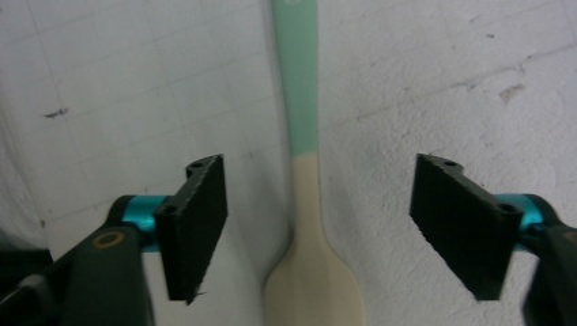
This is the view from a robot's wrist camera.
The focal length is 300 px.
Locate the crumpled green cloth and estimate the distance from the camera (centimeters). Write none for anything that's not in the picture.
none
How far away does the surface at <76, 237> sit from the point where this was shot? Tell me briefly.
Maybe 13.1 cm.
